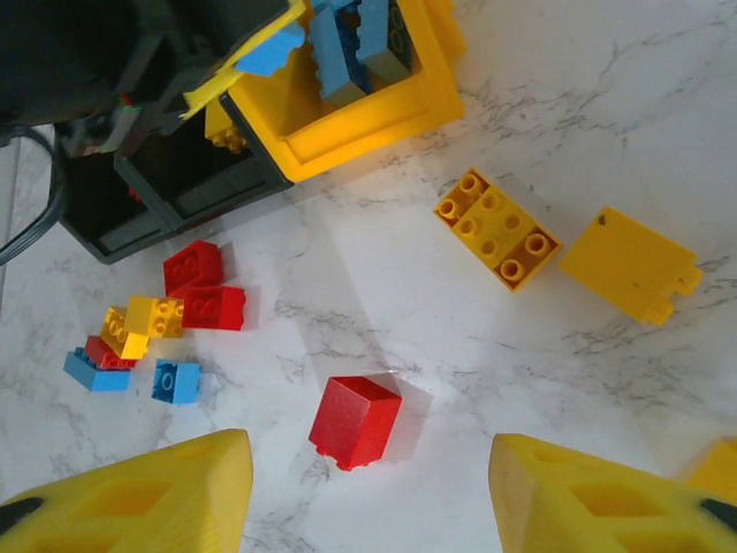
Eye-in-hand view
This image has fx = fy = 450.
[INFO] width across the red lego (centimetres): 4.3
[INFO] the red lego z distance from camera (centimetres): 23.6
